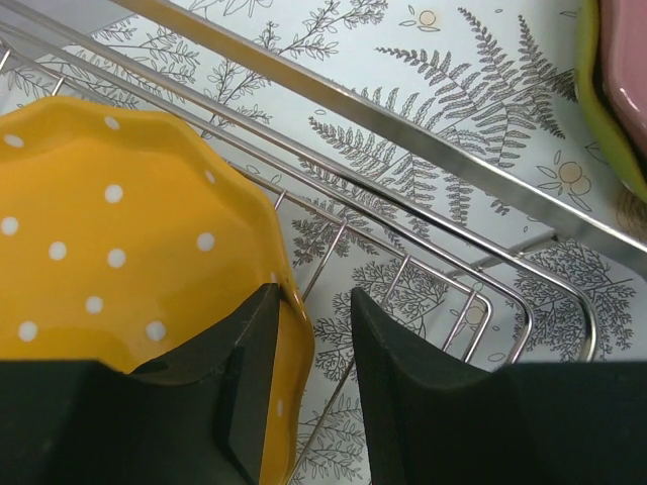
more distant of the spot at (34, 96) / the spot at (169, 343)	spot at (34, 96)
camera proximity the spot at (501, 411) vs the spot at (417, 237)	spot at (501, 411)
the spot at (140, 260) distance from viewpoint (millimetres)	162
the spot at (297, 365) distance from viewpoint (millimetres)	153
